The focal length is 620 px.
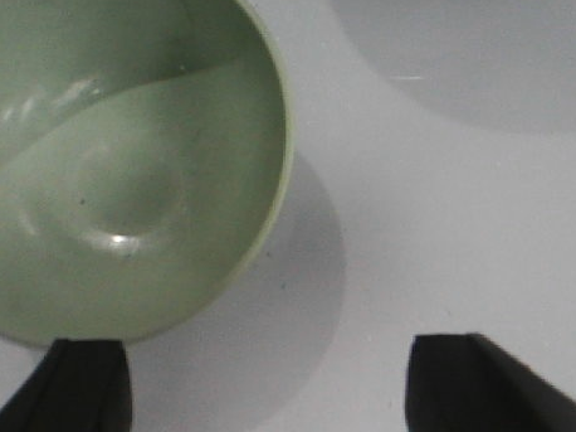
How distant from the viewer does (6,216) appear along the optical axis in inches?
9.85

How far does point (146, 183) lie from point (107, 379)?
17.2cm

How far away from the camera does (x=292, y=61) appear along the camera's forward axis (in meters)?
0.269

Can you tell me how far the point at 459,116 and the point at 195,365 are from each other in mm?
150

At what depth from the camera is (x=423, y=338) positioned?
110 millimetres

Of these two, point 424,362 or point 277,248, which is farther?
point 277,248

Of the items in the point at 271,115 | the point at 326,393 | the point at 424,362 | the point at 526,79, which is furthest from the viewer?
the point at 526,79

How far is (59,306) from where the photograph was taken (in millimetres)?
227

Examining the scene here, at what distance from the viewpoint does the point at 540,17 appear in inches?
10.72

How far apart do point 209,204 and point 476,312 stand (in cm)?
11.5

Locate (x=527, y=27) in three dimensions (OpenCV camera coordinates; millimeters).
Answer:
(102, -80, 271)

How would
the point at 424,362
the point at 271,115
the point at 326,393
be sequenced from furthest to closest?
the point at 326,393 > the point at 271,115 > the point at 424,362

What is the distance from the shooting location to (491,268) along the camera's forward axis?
0.832ft

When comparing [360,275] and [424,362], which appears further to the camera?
[360,275]

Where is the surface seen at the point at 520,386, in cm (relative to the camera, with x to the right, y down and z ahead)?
(3.3, 2.4, 9.2)

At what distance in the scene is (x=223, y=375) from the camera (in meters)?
0.246

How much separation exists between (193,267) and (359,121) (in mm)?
93

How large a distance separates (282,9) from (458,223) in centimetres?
11.9

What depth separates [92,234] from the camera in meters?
0.256

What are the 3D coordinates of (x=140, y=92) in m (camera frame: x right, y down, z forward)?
(-0.064, -0.054, 0.267)

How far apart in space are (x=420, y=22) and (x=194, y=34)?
99 millimetres

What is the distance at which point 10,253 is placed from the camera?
23.7cm
